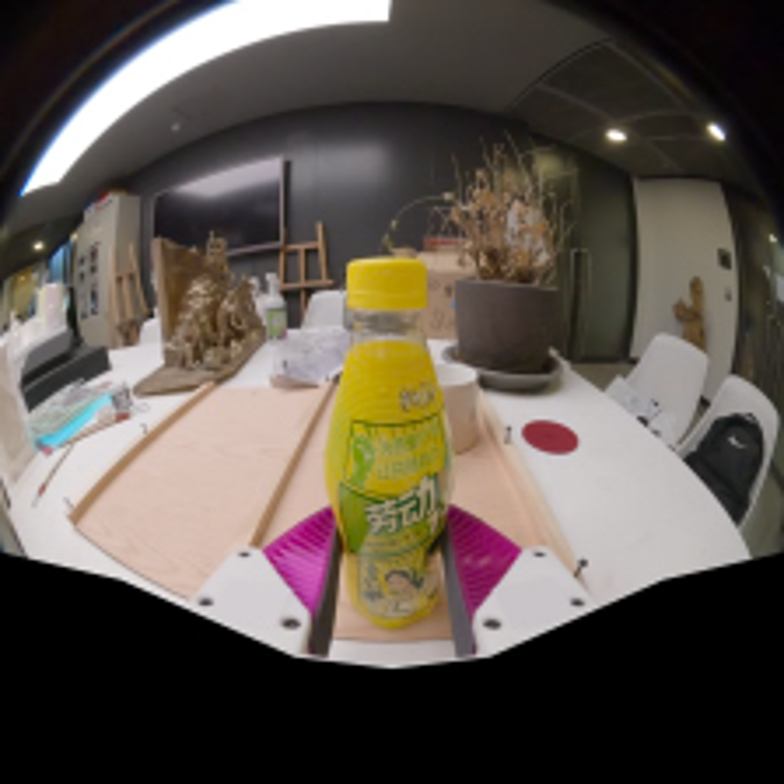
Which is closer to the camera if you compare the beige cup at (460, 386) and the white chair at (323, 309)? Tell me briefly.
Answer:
The beige cup is closer to the camera.
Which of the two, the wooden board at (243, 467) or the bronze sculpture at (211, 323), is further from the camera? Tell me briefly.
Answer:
My answer is the bronze sculpture.
